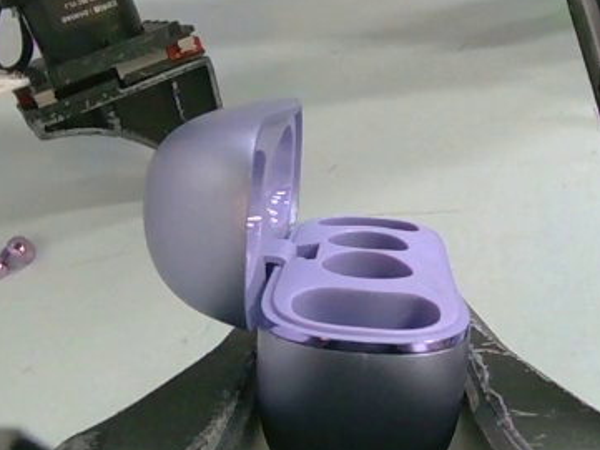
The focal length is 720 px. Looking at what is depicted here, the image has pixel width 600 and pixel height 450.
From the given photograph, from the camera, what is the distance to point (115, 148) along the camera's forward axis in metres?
0.511

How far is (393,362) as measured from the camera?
8.5cm

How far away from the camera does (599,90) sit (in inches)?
18.09

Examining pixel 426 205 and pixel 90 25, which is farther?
pixel 426 205

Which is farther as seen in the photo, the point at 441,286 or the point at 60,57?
the point at 60,57

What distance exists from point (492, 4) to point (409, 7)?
2.47 inches

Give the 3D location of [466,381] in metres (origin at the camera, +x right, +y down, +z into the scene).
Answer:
(0.022, 0.021, 0.095)

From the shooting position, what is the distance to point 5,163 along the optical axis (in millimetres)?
524

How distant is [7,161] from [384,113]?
26.7cm

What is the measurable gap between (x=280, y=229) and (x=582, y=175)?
35.2cm

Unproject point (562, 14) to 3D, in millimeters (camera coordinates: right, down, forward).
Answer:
(192, -154, 503)

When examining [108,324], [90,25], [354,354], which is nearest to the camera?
[354,354]

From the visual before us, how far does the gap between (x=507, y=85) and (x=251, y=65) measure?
18.8cm

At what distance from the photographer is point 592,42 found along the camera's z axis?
0.481 metres

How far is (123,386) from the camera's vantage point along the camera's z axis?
0.398 meters

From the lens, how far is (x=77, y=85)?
0.381m

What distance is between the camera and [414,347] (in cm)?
8.5

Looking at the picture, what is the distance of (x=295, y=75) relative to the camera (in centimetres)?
51.8

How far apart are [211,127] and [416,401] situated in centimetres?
4.8

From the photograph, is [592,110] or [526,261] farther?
[592,110]

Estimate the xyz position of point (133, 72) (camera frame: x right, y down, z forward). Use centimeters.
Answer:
(-8.7, -8.1, 38.9)

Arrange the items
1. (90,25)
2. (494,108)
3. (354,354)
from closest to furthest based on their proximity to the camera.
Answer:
(354,354) → (90,25) → (494,108)

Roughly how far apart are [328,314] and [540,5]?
1.586 ft
